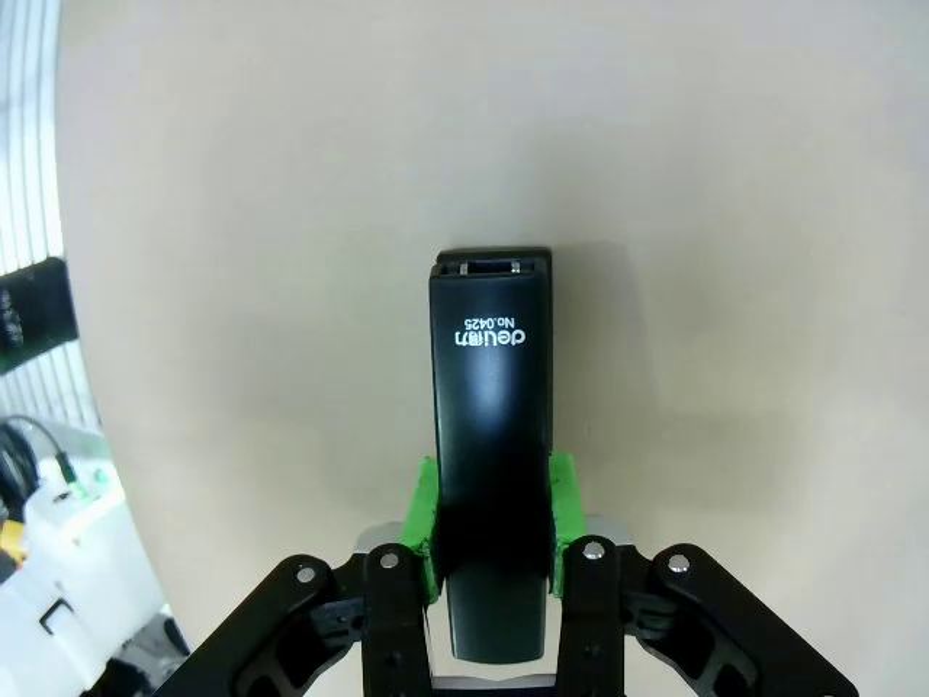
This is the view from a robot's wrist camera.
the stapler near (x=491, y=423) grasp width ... 2.8cm
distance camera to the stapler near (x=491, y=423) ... 12.3cm
